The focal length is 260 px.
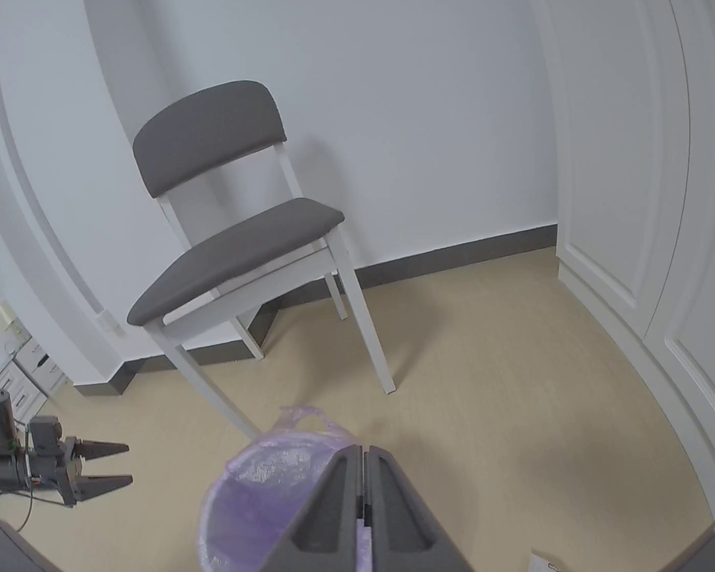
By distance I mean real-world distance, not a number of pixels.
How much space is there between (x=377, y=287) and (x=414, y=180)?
0.416 m

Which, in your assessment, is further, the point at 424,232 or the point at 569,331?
the point at 424,232

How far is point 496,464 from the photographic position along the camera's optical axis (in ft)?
1.260

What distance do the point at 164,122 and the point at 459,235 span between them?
3.163 feet

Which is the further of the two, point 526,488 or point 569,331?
point 569,331

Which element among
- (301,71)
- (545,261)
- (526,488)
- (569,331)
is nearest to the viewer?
(526,488)

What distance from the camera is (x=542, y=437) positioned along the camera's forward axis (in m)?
0.391

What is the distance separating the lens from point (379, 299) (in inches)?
37.61

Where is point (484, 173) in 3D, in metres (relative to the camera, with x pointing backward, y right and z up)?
(-0.804, 0.417, 0.380)

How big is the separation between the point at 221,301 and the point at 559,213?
849mm

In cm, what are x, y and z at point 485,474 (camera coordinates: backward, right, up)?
(-37.5, 23.1, -33.3)

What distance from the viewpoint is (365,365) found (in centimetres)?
70.7

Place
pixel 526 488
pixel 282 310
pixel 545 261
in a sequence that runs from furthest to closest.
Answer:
pixel 282 310 → pixel 545 261 → pixel 526 488

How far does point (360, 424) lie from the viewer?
55.1cm

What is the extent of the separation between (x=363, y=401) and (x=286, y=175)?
0.620m

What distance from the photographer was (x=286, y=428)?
0.325m

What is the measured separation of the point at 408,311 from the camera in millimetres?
850

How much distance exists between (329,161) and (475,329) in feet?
2.212

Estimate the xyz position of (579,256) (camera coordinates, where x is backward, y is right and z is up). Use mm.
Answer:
(-582, 589, 92)

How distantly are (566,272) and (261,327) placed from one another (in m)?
1.060

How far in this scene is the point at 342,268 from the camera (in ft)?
1.451

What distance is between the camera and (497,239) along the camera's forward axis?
914 mm

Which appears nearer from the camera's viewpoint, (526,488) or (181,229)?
(526,488)
